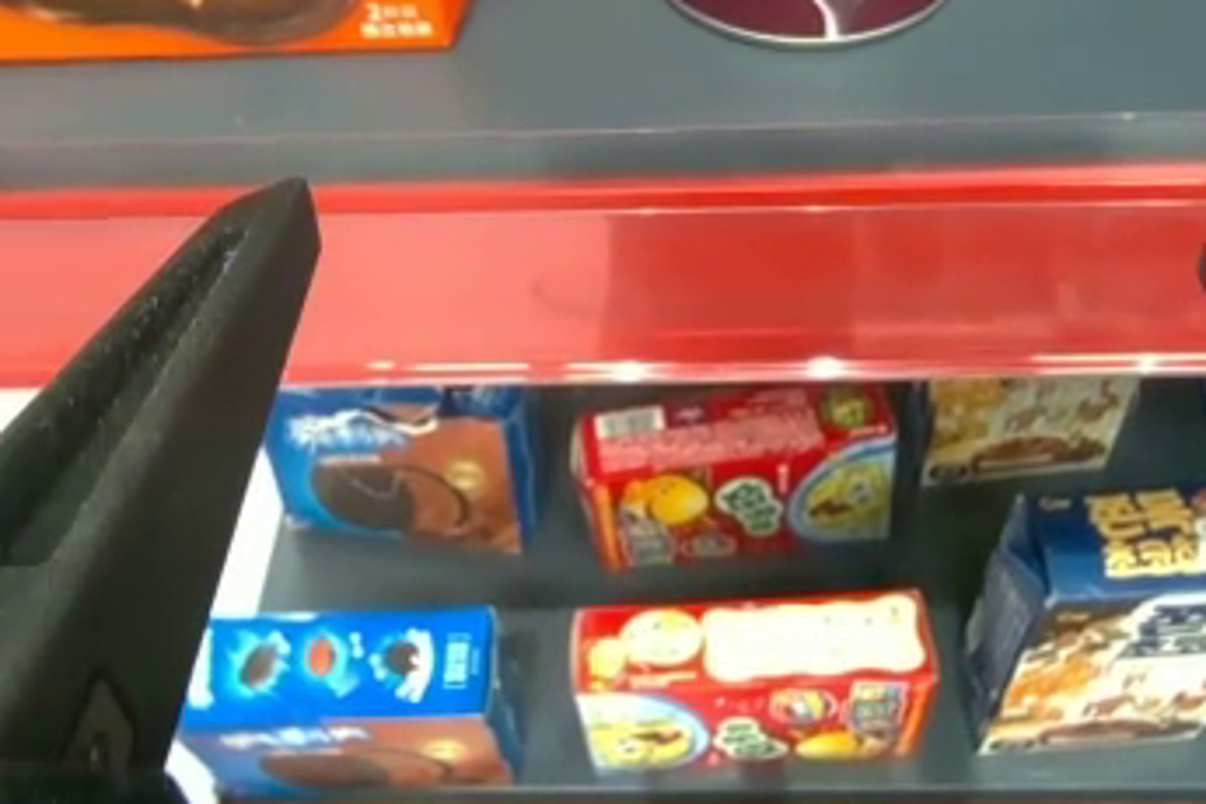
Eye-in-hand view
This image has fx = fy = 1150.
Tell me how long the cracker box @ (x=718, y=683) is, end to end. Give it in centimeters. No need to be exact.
About 15 centimeters.
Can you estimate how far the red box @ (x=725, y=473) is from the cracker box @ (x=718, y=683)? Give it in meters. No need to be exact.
About 0.11 meters.
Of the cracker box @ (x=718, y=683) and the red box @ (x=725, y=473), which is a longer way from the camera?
The red box.
